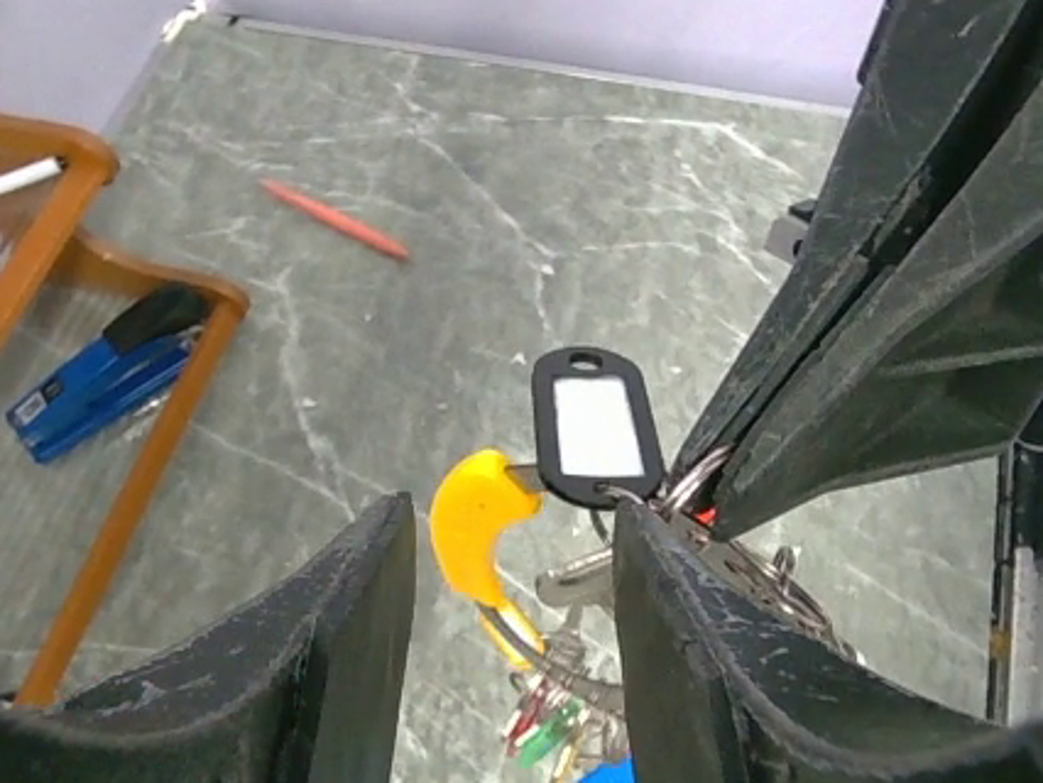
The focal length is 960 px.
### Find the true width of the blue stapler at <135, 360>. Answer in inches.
2.1 in

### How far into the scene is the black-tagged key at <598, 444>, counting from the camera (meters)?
0.170 m

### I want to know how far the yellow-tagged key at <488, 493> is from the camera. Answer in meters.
0.183 m

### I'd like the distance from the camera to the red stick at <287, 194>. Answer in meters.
0.743 m

